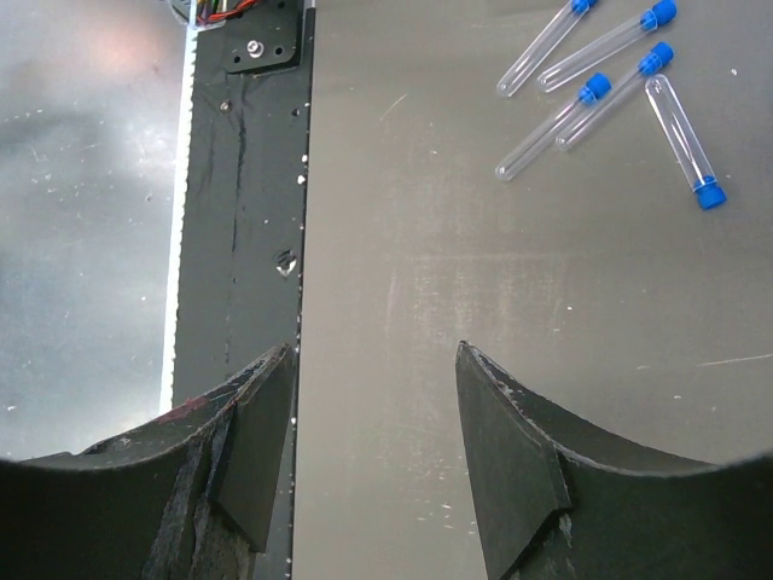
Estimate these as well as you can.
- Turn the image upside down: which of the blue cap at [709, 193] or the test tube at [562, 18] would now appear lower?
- The test tube.
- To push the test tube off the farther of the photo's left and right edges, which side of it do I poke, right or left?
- Right.
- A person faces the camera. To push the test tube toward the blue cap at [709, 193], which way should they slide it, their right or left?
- Left.
